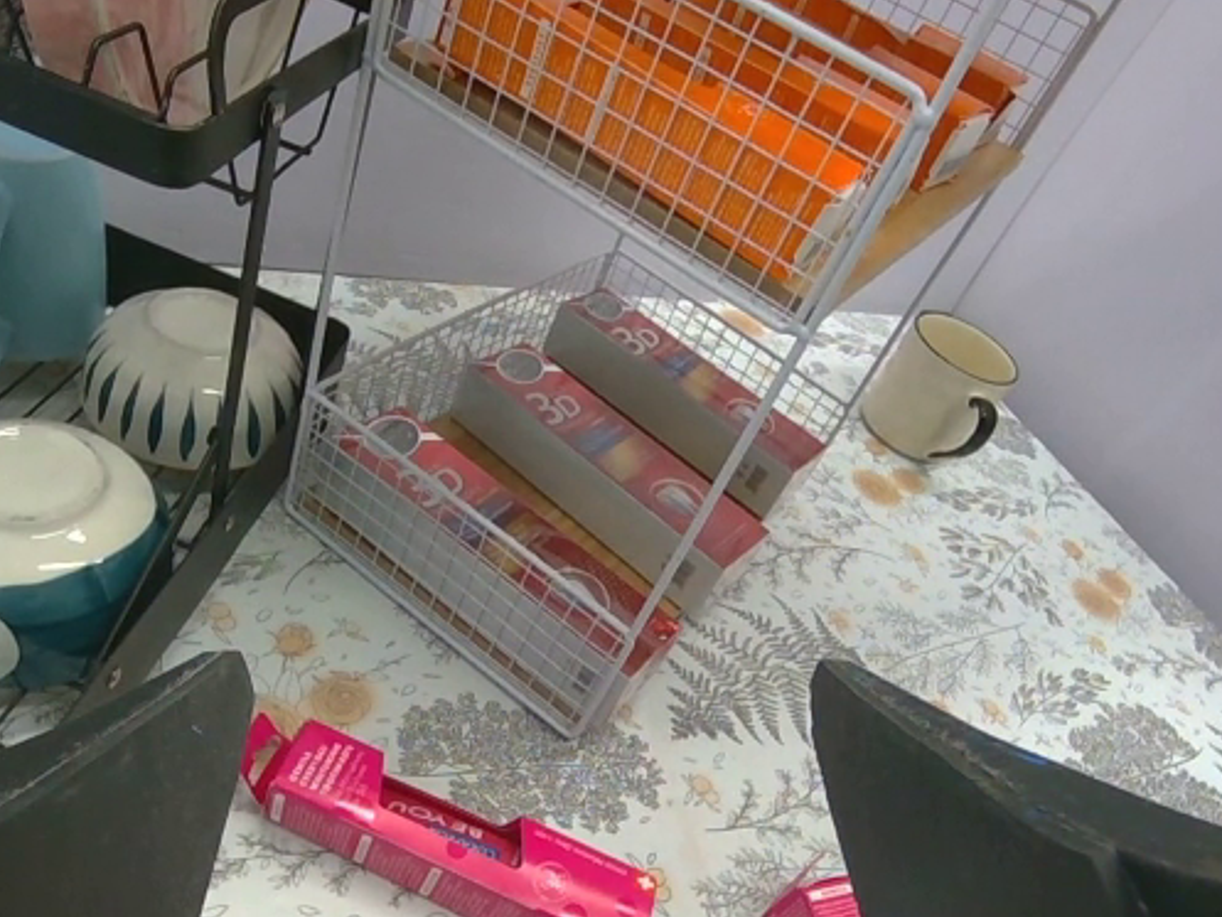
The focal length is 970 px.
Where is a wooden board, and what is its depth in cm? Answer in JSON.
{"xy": [918, 215], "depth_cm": 39.0}
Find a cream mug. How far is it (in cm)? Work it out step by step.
Position in the image: (930, 404)
Endpoints: (904, 453), (978, 331)
Span in the image = sqrt((978 - 904)^2 + (453 - 331)^2) = 143 px
Real span: about 11.5 cm
Depth = focal length * real span / span in the image = 970 * 11.5 / 143 = 78.0 cm
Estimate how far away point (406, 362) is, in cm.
56.2
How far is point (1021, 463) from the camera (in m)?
0.82
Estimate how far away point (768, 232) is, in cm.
30.8
